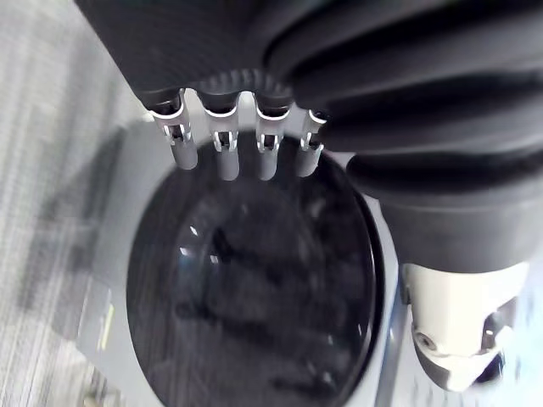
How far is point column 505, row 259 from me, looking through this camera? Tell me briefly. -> About 9.4 cm.
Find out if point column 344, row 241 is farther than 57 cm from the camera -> No
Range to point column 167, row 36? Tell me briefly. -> Looks like 6.6 cm.
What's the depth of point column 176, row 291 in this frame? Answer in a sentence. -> I'd say 43.2 cm.
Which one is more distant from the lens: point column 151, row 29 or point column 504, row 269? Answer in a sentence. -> Point column 504, row 269, it's more distant.
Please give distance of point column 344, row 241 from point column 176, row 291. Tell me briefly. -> Straight line: 30.3 cm.
